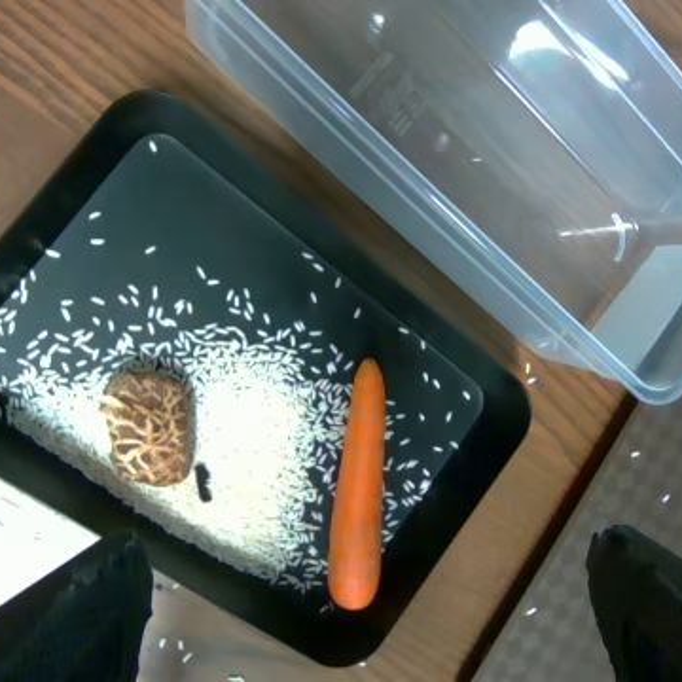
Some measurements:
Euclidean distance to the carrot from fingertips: 25.3 centimetres
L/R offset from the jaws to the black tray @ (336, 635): left 2.0 centimetres
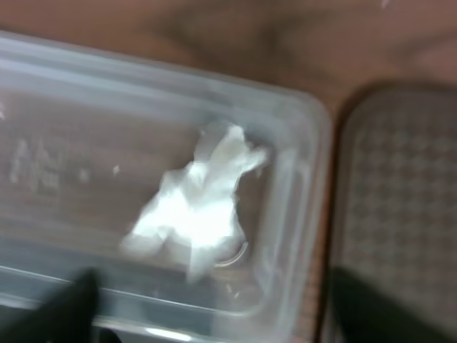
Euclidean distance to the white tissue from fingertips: 15.6 centimetres
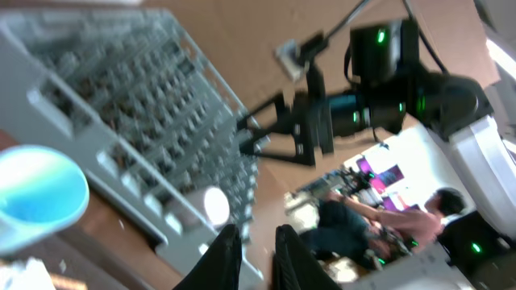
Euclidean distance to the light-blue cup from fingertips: 27.6 centimetres
